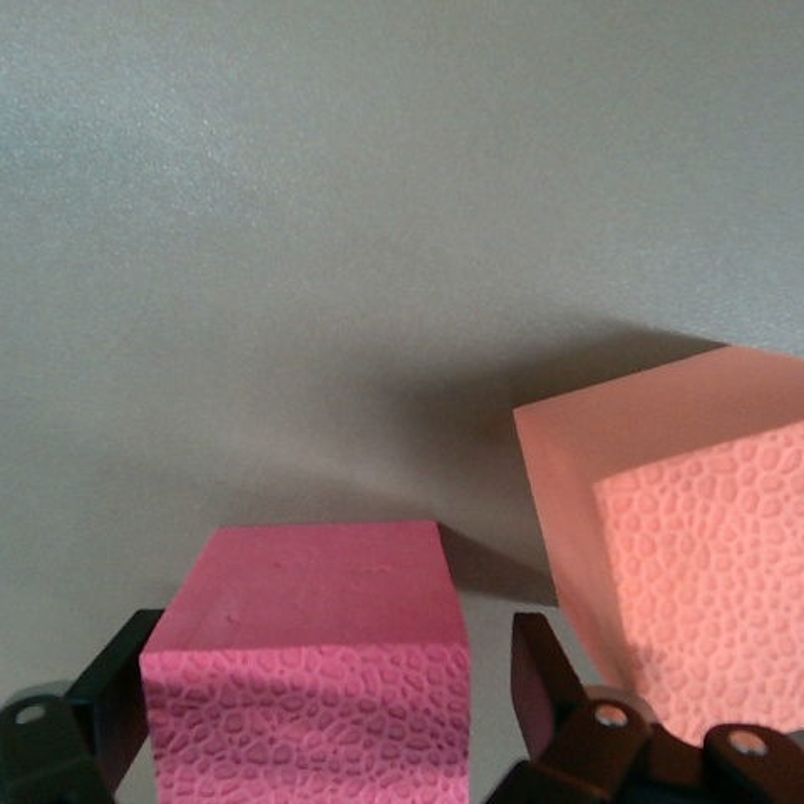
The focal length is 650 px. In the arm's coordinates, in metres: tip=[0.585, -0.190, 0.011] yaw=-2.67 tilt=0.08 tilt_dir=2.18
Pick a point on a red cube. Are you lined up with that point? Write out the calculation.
Red cube: pixel (309, 660)
Where the gripper would land: (339, 654)
Error right in the picture ≈ -0.003 m
Error up in the picture ≈ 0.025 m
Picture right, in the arm's axes = (cos(yaw), sin(yaw)) = (cos(-2.67), sin(-2.67)) = (-0.891, -0.454)
Picture up, in the arm's axes = (-sin(yaw), cos(yaw)) = (0.454, -0.891)
Move = error right · picture right + error up · picture up = -0.003 · (-0.891, -0.454) + 0.025 · (0.454, -0.891) = (0.014, -0.021) m
Goal = tip + move = (0.585, -0.190) + (0.014, -0.021) = (0.599, -0.211) m
Distance to move = √(0.014² + (-0.021)²) = 0.025 m
Lined up (within 0.02 m)? 0.025 ≥ 0.02, so no
